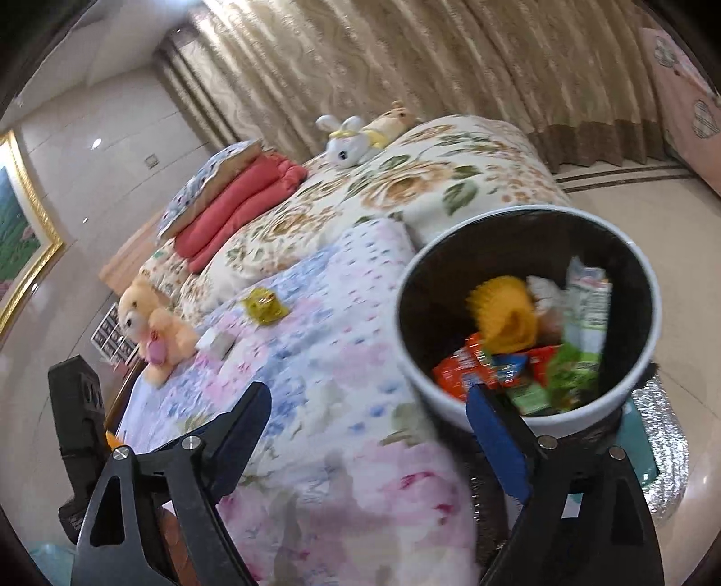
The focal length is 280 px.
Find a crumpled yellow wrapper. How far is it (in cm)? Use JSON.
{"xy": [264, 305], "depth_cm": 35.4}
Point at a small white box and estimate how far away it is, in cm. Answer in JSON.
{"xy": [216, 341], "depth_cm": 38.6}
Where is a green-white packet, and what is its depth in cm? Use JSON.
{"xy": [586, 311], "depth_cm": 16.7}
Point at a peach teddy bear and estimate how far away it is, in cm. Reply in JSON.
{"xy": [151, 328], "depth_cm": 43.4}
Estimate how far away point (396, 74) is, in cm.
98.6
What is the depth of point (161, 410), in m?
0.400
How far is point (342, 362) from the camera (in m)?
0.250
